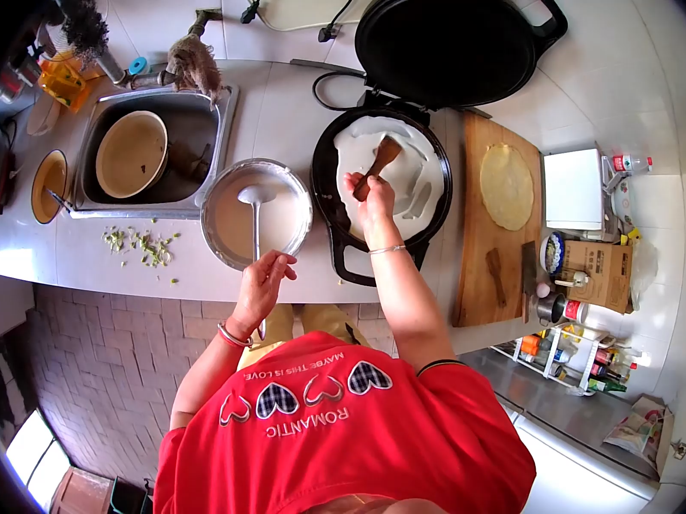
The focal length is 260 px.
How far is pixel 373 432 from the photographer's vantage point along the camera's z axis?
0.204 meters

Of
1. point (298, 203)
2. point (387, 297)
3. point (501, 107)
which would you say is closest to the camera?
point (387, 297)

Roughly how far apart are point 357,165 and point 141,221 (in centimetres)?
52.2

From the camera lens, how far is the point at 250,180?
20.09 inches

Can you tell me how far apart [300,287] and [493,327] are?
1.109 m

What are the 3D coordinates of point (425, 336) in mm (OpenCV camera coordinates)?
(124, 121, 376)

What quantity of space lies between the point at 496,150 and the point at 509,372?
1305mm

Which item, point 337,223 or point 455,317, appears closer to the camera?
point 337,223

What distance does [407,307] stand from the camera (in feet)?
1.300

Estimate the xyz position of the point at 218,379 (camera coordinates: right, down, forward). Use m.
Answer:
(-0.187, 0.179, 0.327)

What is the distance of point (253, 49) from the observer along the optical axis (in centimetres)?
46.9

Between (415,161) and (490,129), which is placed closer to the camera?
(415,161)

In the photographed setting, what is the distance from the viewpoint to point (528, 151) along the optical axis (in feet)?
2.455

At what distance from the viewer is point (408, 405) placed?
0.232 meters

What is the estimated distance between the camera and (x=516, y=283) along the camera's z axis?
771mm

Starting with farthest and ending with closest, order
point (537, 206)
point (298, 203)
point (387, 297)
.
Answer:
point (537, 206)
point (298, 203)
point (387, 297)

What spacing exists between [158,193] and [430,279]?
0.805 metres

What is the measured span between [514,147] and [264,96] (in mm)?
815

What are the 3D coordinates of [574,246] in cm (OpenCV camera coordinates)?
(103.0, -5.0, 83.8)

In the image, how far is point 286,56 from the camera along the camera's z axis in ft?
1.653

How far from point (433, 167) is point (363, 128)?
0.663ft

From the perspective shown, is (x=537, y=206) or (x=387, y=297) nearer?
(x=387, y=297)

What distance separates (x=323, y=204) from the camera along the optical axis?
531mm
